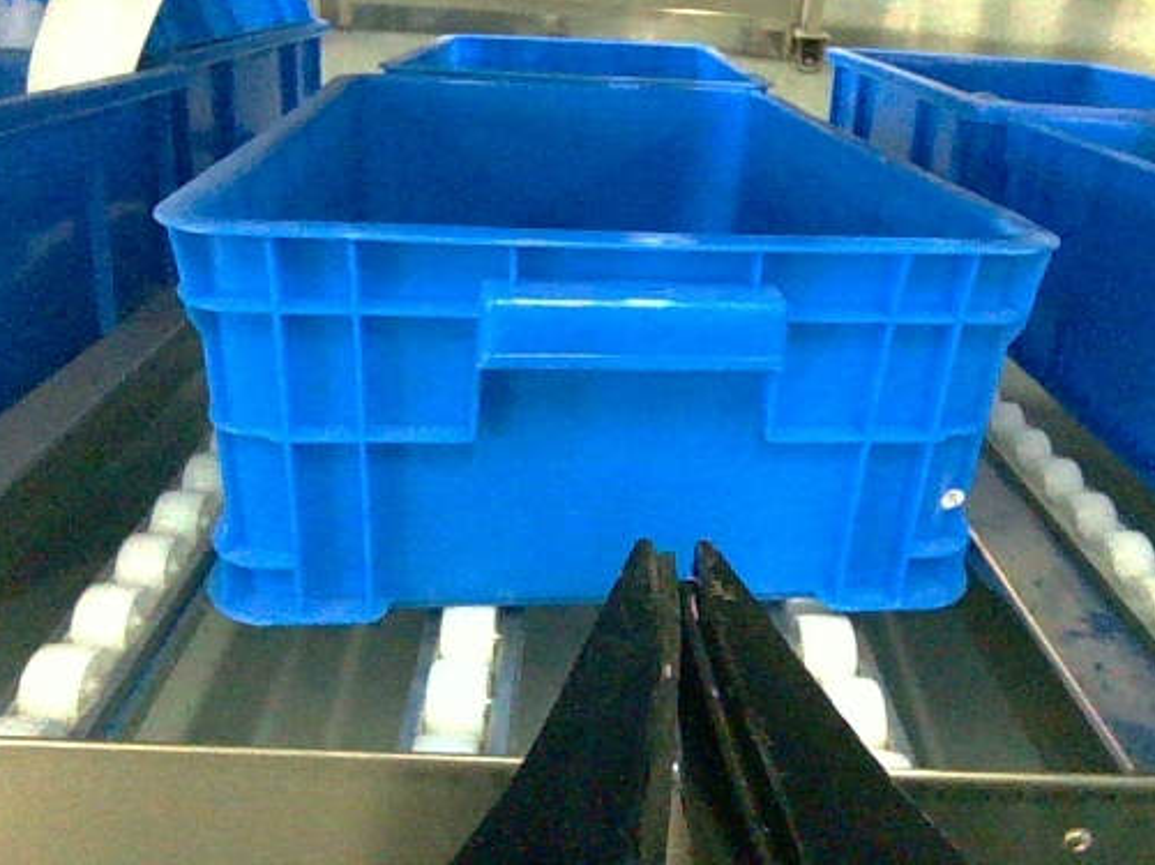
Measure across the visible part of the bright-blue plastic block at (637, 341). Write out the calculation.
True size ≈ 28.9 cm
Endpoints: (207, 352), (1016, 332)
Size in pixels = √((1016 - 207)² + (352 - 332)²) = 809 px
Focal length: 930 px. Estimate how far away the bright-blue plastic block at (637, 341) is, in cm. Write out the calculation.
Distance = focal length × true size / size in pixels = 930 × 28.9 / 809 = 33.2 cm
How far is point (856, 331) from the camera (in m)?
0.330
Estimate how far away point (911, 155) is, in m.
0.855
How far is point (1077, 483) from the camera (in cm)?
51.6
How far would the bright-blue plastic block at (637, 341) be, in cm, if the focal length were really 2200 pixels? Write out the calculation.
Distance = focal length × true size / size in pixels = 2200 × 28.9 / 809 = 78.6 cm
